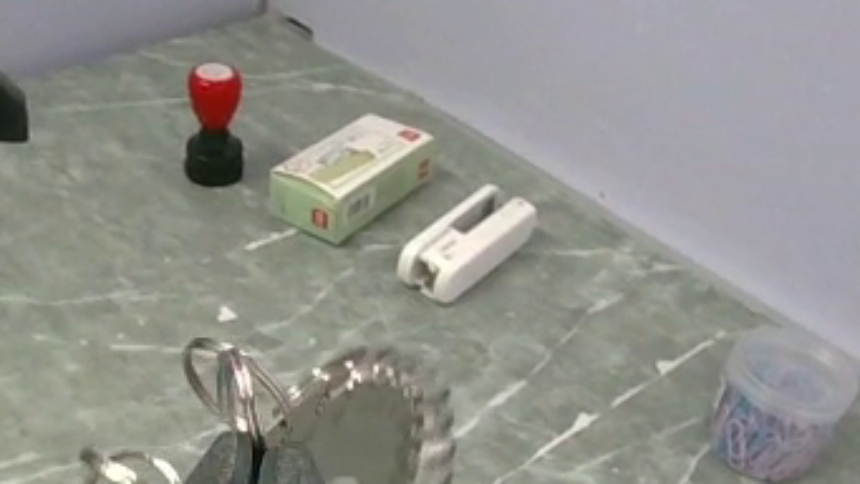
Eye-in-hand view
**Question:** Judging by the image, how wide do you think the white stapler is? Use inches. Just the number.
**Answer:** 1.7

